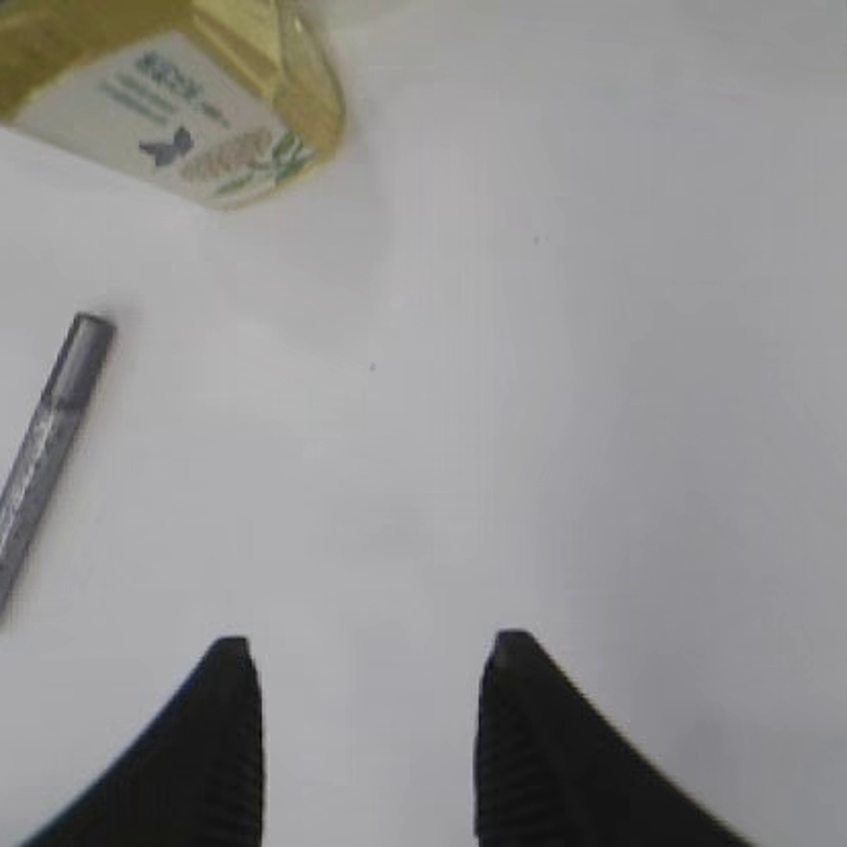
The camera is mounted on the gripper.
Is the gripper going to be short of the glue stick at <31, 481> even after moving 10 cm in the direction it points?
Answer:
Yep
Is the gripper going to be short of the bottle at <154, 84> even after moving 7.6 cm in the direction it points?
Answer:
Yep
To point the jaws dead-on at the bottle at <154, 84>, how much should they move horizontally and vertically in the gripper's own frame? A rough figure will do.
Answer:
4 cm left / 5 cm up
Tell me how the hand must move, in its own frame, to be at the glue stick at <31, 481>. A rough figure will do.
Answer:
11 cm left / 8 cm down / 21 cm forward
